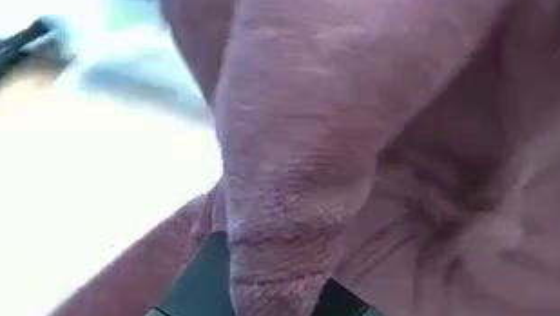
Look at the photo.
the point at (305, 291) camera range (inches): 3.1
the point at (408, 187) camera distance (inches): 6.6
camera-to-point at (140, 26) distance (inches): 31.0
